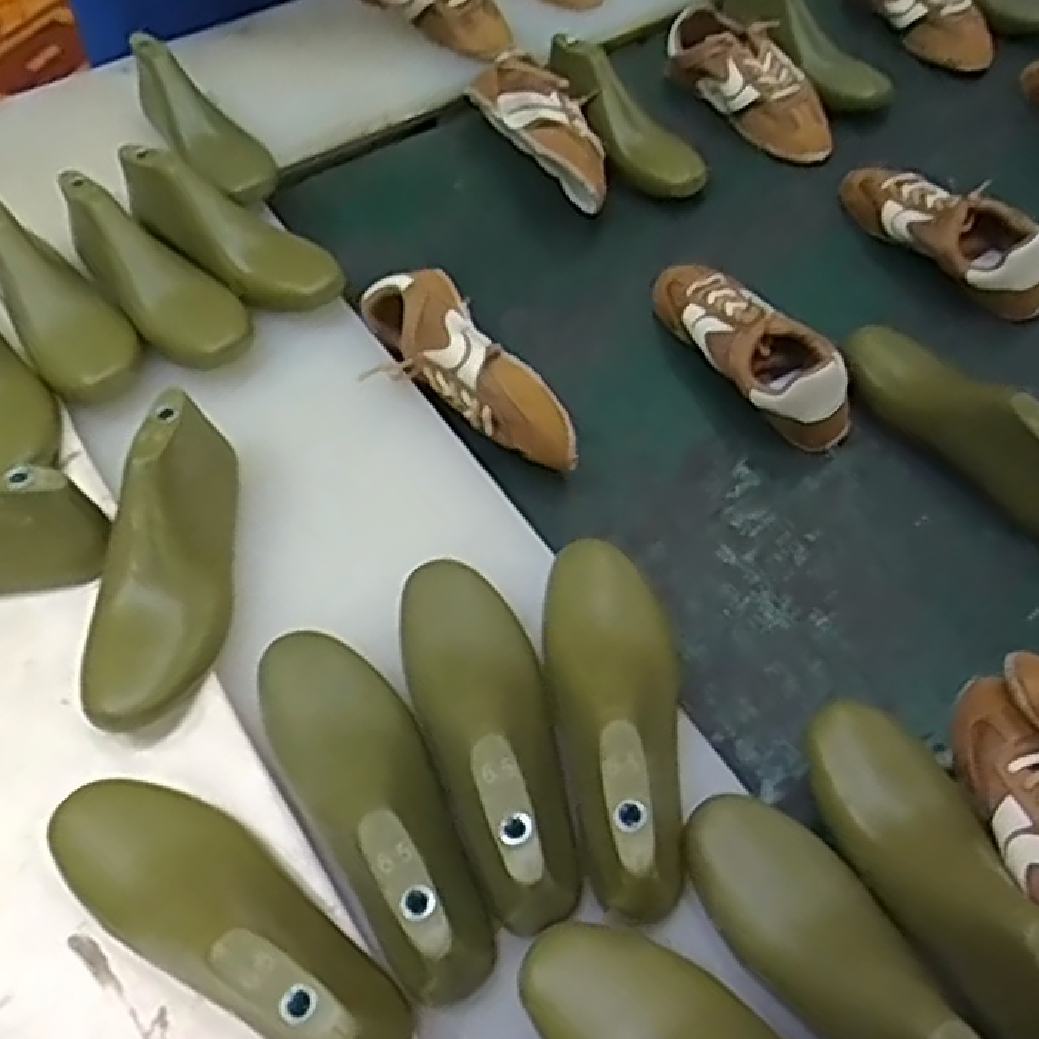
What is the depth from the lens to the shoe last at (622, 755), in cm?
56.8
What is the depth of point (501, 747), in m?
0.529
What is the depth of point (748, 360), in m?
0.792
